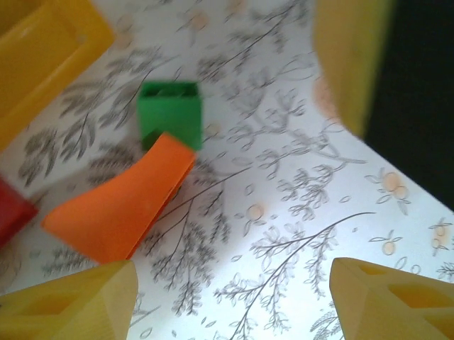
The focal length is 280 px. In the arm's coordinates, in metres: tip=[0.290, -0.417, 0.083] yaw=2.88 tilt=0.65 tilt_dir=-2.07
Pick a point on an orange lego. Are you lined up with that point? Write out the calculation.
Orange lego: at (104, 223)
Where the gripper would land, going straight down: (214, 251)
Offset right in the image ~ -0.052 m
Offset up in the image ~ 0.016 m
Image right, in the arm's axes = (cos(yaw), sin(yaw)) = (cos(2.88), sin(2.88)) = (-0.966, 0.259)
Image up, in the arm's axes = (-sin(yaw), cos(yaw)) = (-0.259, -0.966)
Move = offset right * image right + offset up * image up = -0.052 * (-0.966, 0.259) + 0.016 * (-0.259, -0.966) = (0.046, -0.029) m
New position = tip + move = (0.290, -0.417) + (0.046, -0.029) = (0.336, -0.446) m
Distance to move = sqrt(0.046**2 + (-0.029)**2) = 0.054 m
Lined up (within 0.02 m)? 0.054 >= 0.02, so no
